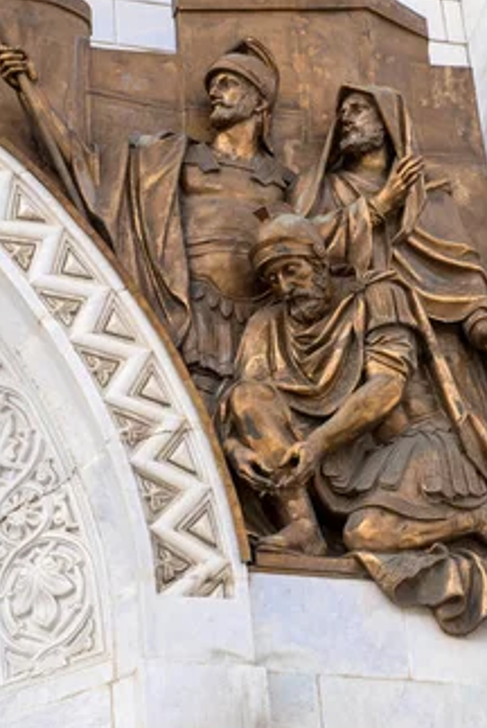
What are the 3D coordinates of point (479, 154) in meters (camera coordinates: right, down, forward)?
(1.20, -1.07, 11.80)

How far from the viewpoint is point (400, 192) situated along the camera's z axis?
11233mm

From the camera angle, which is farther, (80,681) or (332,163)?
(332,163)

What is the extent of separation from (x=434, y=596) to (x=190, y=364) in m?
1.59

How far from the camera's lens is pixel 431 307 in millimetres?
11045

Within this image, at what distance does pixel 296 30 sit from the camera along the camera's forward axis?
11851 millimetres

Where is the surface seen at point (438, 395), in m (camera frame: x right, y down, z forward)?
(0.92, 0.15, 10.92)

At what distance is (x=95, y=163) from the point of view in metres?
11.0

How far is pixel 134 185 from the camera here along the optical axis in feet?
36.2

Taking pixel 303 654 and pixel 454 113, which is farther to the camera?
pixel 454 113

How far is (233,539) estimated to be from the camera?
33.1 ft

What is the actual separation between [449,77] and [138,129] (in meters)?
1.75

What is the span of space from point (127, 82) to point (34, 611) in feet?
9.40

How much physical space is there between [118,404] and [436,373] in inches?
62.6

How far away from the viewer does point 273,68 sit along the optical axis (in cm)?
1166

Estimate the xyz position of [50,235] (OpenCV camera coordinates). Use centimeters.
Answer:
(-89, -59, 1069)

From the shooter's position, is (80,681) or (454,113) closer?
(80,681)

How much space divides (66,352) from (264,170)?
1.61 m

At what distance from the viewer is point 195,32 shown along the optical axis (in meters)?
11.7

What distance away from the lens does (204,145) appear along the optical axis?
11384 mm

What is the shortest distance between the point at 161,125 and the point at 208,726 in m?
3.32
